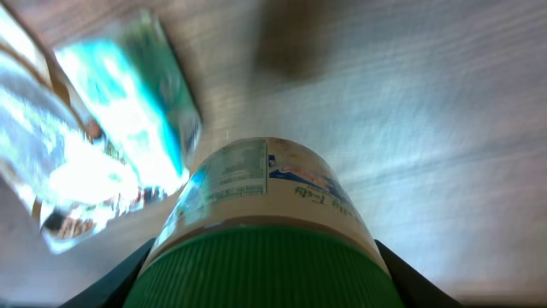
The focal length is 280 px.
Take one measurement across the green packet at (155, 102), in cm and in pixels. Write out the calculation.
True span ≈ 4.6 cm
Endpoints: (101, 127), (187, 88)
Span in pixels = √((187 - 101)² + (127 - 88)²) = 94 px
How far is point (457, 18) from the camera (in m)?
0.119
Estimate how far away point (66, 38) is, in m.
0.162
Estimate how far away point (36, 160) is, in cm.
18.9
